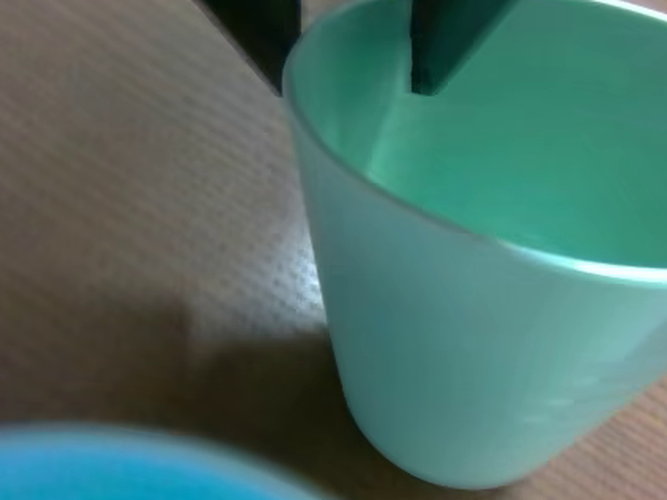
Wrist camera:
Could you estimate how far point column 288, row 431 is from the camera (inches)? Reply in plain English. Roughly 4.9in from the viewpoint.
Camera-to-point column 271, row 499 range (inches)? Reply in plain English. 4.6in.
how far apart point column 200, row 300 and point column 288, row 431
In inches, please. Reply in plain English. Close to 1.6in.
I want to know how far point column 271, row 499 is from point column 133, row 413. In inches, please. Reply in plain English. Looks like 1.5in.
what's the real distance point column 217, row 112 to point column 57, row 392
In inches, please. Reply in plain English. Straight line: 3.8in.
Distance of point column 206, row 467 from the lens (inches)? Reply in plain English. The camera is 4.6in from point column 206, row 467.
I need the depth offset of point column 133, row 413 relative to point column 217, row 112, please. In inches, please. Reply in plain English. -2.0in.
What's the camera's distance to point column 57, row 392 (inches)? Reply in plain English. 4.7in or so.
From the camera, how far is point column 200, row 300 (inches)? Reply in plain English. Close to 5.4in.
